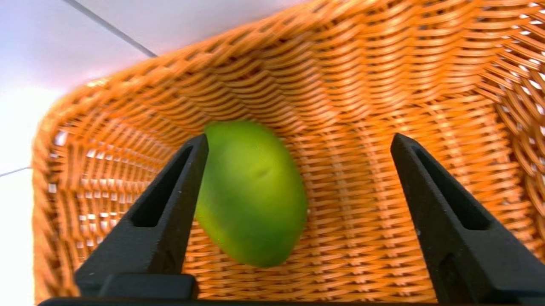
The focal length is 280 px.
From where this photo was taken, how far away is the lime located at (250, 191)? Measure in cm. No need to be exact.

It's about 15 centimeters away.

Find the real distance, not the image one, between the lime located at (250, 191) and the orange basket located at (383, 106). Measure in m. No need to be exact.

Looks like 0.10 meters.

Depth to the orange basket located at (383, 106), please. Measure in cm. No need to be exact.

Somewhere near 18 centimeters.

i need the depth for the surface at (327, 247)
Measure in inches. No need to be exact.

It's about 7 inches away.

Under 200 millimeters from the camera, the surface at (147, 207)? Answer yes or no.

Yes

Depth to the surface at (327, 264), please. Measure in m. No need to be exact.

The depth is 0.18 meters.

